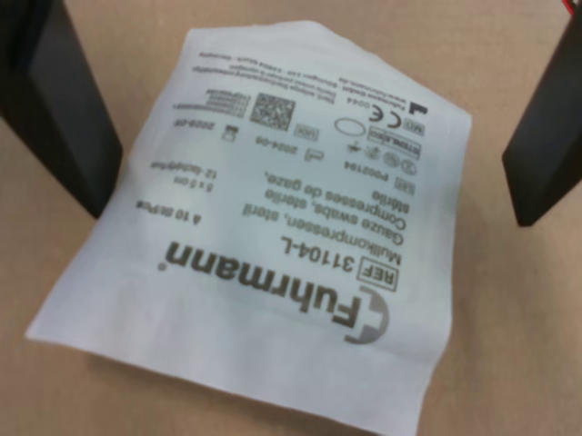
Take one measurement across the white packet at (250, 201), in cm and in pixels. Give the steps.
Actual span: about 6.9 cm
Edges: (127, 168), (451, 257)
Span in pixels = sqrt((451 - 127)^2 + (257 - 168)^2) = 336 px
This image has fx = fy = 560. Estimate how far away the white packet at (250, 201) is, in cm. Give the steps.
Depth = focal length * actual span / span in pixels = 560 * 6.9 / 336 = 11.5 cm
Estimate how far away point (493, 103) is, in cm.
17.2
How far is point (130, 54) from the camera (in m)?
0.16
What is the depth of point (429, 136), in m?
0.12
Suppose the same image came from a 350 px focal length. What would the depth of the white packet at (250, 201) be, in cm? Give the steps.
Depth = focal length * actual span / span in pixels = 350 * 6.9 / 336 = 7.2 cm
